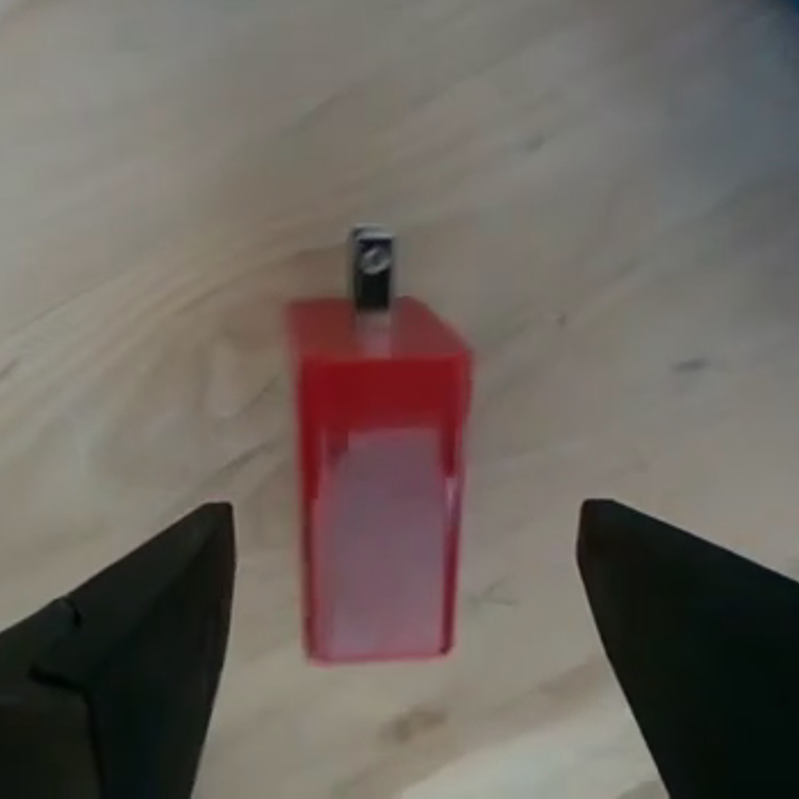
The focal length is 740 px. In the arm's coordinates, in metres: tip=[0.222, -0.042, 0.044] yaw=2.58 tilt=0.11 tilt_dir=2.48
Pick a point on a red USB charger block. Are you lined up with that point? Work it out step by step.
Red USB charger block: pixel (383, 358)
Spot straight below the gripper: (399, 513)
Gap right in the image ≈ -0.004 m
Gap up in the image ≈ 0.025 m
Image right, in the arm's axes = (cos(yaw), sin(yaw)) = (cos(2.58), sin(2.58)) = (-0.846, 0.533)
Image up, in the arm's axes = (-sin(yaw), cos(yaw)) = (-0.533, -0.846)
Move = gap right × image right + gap up × image up = -0.004 × (-0.846, 0.533) + 0.025 × (-0.533, -0.846) = (-0.010, -0.023) m
Target = tip + move = (0.222, -0.042) + (-0.010, -0.023) = (0.212, -0.065) m
Length of the move = √((-0.010)² + (-0.023)²) = 0.025 m
Lined up (within 0.02 m)? 0.025 ≥ 0.02, so no
